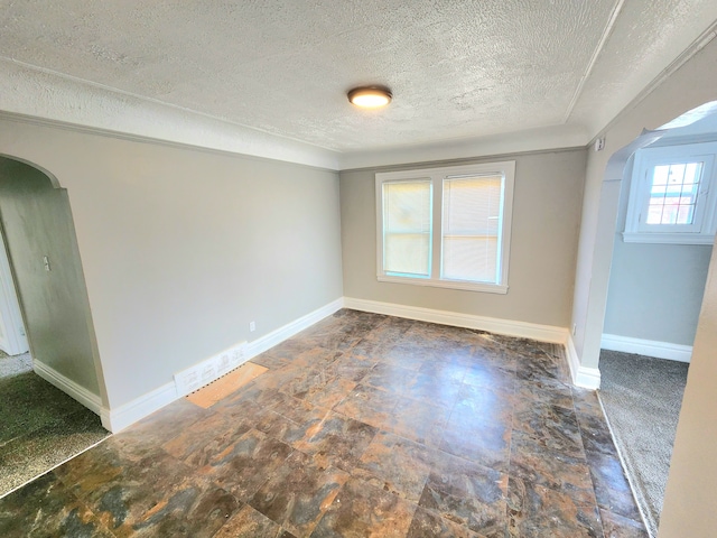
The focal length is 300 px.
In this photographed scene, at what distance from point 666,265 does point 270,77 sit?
406 centimetres

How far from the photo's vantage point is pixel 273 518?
1.58 m

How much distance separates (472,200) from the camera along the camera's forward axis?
12.5ft

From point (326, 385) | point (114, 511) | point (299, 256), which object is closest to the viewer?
point (114, 511)

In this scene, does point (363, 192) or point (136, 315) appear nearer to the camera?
point (136, 315)

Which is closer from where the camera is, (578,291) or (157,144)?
(157,144)

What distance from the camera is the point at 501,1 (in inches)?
45.1

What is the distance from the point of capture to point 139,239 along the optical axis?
231cm

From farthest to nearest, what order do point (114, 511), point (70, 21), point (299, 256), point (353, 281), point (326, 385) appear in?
point (353, 281)
point (299, 256)
point (326, 385)
point (114, 511)
point (70, 21)

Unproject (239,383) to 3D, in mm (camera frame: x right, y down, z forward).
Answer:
(-1154, 1110, 2867)

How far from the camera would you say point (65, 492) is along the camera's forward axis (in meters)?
1.76

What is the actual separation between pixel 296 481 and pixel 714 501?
5.92 feet

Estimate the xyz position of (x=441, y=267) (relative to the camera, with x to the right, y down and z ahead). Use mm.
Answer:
(1168, -24, 4148)

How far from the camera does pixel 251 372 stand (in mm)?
3059

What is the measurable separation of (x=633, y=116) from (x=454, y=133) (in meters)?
1.54

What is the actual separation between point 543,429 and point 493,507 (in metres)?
0.84

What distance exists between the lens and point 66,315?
245 cm

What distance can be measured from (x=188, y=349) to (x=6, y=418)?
1.43 metres

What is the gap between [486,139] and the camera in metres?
3.39

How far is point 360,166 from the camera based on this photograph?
14.2ft

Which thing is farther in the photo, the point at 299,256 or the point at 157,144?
the point at 299,256

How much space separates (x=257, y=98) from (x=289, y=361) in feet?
8.24

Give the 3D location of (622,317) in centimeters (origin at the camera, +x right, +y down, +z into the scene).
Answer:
(296, 55, 332)
